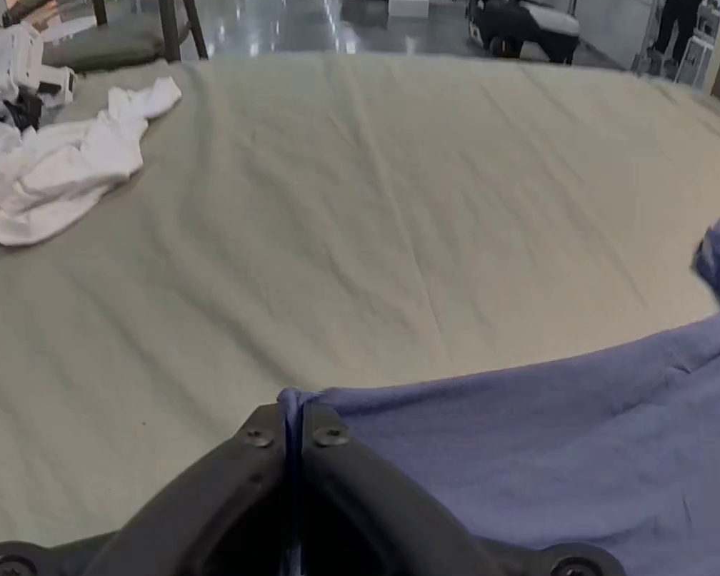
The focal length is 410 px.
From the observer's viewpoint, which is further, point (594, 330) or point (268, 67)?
point (268, 67)

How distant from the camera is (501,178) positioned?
1.427 feet

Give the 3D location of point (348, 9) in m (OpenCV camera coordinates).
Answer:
(-0.016, -2.303, 2.838)

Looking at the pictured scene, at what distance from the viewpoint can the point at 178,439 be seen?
9.04 inches

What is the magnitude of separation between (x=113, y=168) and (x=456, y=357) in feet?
1.30

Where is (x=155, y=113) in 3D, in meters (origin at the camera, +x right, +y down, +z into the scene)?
(-0.294, -0.252, 0.496)

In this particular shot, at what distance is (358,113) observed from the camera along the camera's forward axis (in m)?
0.52

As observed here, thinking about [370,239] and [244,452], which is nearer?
[244,452]

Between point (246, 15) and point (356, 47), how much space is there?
4.738ft

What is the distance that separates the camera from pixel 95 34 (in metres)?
0.96

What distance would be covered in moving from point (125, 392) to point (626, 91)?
3.310ft

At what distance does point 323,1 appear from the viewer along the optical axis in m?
3.07

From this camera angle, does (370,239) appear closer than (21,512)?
No

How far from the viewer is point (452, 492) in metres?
0.21

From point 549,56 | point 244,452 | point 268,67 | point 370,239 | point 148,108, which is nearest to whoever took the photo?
point 244,452

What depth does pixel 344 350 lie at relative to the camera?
284 millimetres

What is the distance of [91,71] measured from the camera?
0.84 metres

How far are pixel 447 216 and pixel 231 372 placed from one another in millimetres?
245

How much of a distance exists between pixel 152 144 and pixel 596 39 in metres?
3.37

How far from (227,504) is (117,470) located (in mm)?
201

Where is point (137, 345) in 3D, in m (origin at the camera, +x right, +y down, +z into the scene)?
(-0.162, 0.047, 0.268)

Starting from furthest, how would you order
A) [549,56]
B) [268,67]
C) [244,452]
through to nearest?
1. [549,56]
2. [268,67]
3. [244,452]

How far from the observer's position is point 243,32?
2.49m
